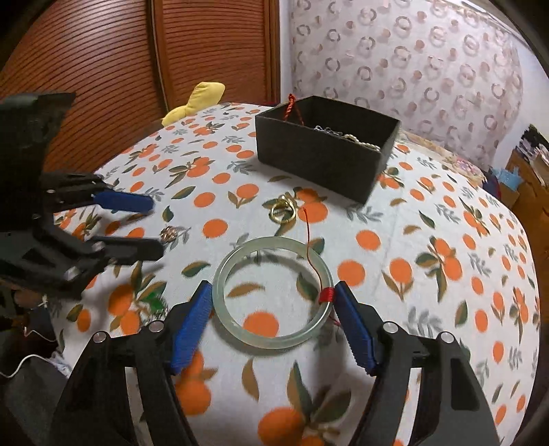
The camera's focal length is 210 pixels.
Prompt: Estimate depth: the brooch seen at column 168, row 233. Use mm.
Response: Around 167 millimeters.

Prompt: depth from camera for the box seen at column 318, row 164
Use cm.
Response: Around 18.4 centimeters.

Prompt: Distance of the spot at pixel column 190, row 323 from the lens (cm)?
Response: Around 8.3 centimeters.

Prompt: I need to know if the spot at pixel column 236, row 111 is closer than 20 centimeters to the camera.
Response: Nope.

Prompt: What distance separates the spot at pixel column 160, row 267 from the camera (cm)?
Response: Around 14.5 centimeters.

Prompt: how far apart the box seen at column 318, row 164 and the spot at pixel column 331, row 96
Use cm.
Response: Around 209.9 centimeters.

